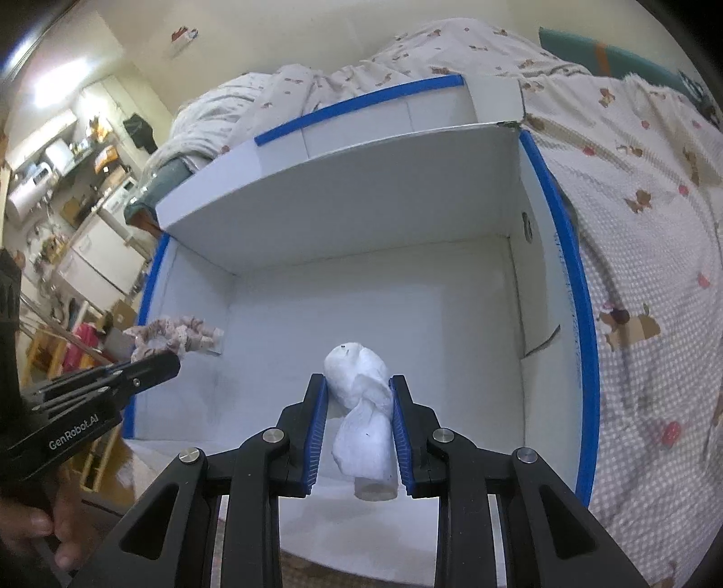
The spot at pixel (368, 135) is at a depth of 33 cm.
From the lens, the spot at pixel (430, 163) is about 16 cm away.
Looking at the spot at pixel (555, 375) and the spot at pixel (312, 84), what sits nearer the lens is the spot at pixel (555, 375).
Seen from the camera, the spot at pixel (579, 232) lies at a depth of 21 cm.
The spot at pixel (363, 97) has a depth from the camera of 31 cm.
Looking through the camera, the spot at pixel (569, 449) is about 8 cm away.
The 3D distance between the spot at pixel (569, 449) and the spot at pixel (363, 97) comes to 43 cm.
